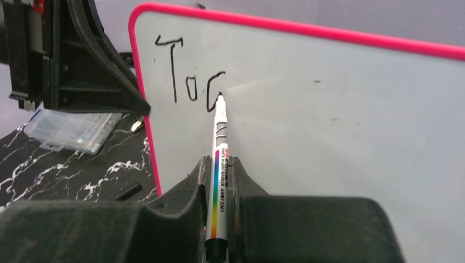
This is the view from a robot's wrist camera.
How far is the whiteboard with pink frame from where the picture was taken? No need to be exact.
7 inches

